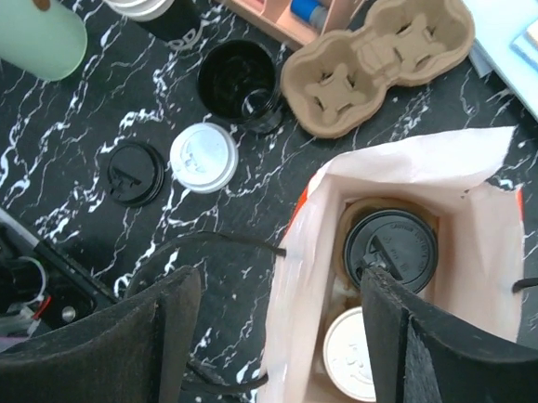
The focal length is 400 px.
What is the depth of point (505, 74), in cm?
43.5
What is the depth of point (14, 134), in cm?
58.0
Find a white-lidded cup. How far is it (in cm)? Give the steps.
Location: (351, 343)
Endpoints: (339, 315), (352, 398)
Size in pixels = sqrt((352 - 339)^2 + (398 - 315)^2) = 84 px
True size: about 7.8 cm
Depth = focal length * true size / size in pixels = 400 * 7.8 / 84 = 37.1 cm
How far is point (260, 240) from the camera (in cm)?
51.2
